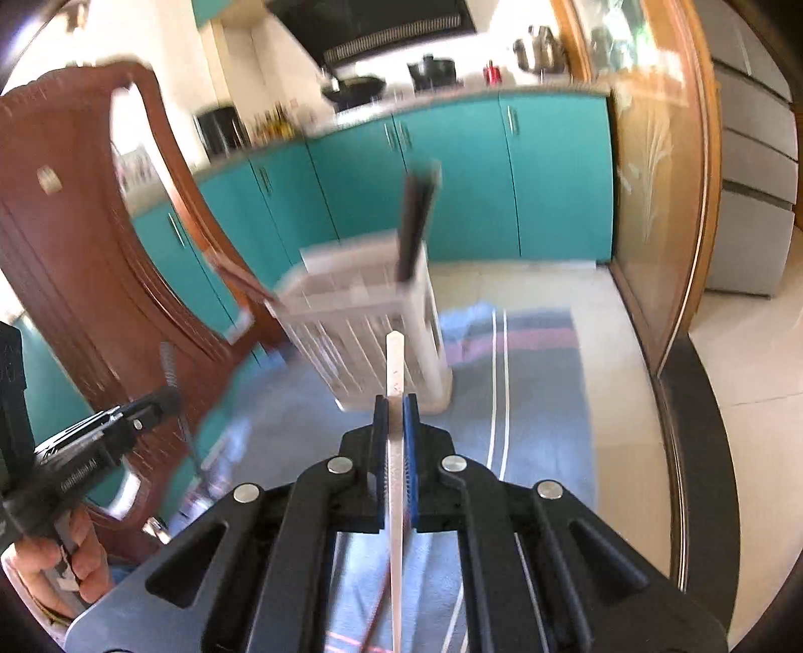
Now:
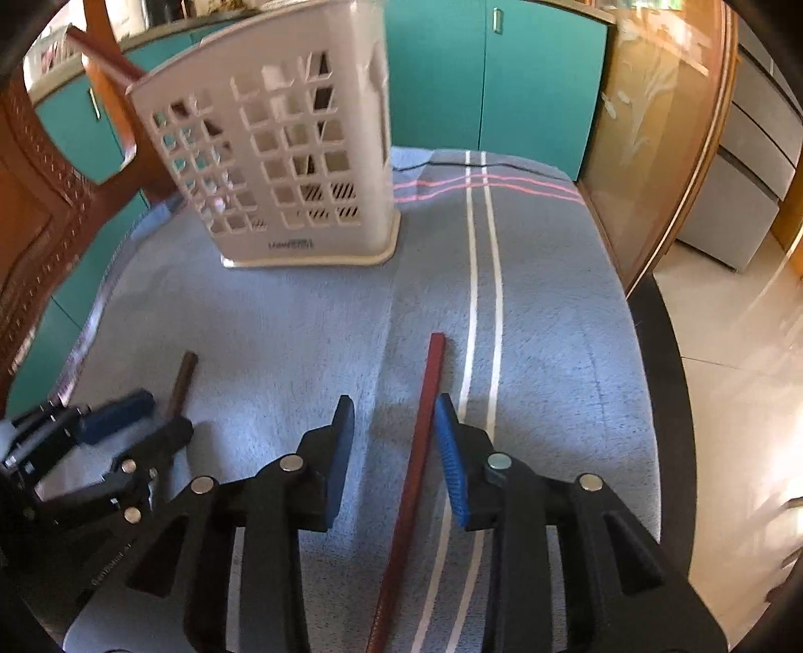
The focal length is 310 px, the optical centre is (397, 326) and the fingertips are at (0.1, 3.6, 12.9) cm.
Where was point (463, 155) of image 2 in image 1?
[492, 318]
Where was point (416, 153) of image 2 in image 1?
[460, 317]
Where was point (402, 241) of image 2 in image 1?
[454, 394]
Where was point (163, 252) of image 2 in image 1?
[289, 395]
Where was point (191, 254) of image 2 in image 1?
[312, 397]
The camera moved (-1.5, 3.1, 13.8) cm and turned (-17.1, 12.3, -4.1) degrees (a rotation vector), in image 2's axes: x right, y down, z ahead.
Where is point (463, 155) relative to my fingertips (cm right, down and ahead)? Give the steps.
In image 1: (492, 318)
Lens distortion: too large to triangulate
Depth by eye ≈ 23.5 cm
Right of the camera ≈ 5.8 cm
Down from the camera ≈ -14.8 cm
From the fingertips = (right, down, depth) - fingertips = (5.8, -14.8, 23.5) - (0.1, 3.6, 12.9) = (5.7, -18.4, 10.6) cm
Between the fingers? no
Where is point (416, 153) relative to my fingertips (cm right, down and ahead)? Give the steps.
In image 1: (460, 317)
Lens distortion: too large to triangulate
Depth by eye ≈ 24.6 cm
Right of the camera ≈ 1.7 cm
Down from the camera ≈ -15.4 cm
From the fingertips = (right, down, depth) - fingertips = (1.7, -15.4, 24.6) - (0.1, 3.6, 12.9) = (1.6, -19.0, 11.7) cm
Between the fingers? no
